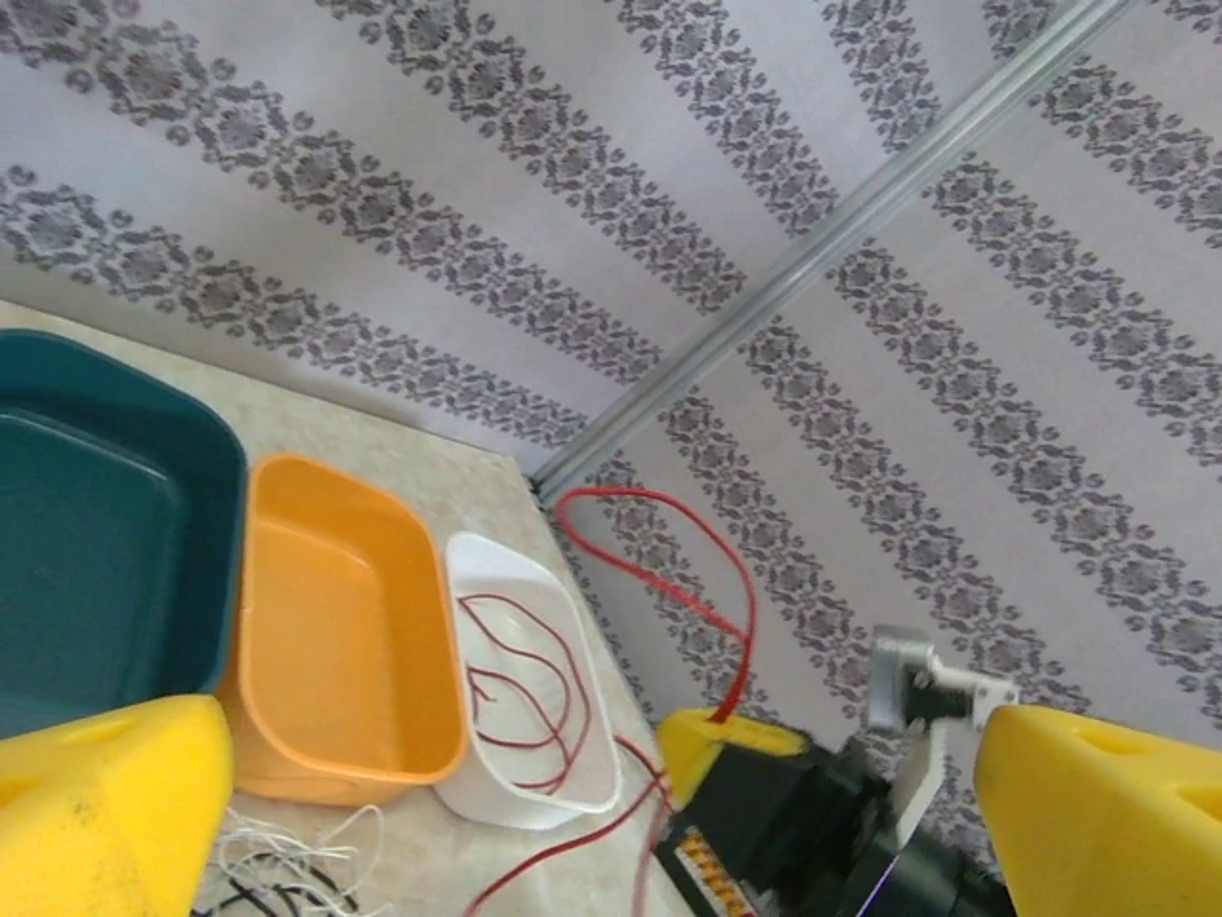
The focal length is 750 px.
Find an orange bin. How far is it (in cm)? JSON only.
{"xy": [340, 698], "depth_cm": 52.5}
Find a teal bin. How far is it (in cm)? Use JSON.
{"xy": [121, 472], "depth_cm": 50.6}
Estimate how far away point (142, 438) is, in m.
0.511
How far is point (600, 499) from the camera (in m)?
1.014
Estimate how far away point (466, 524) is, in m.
0.800
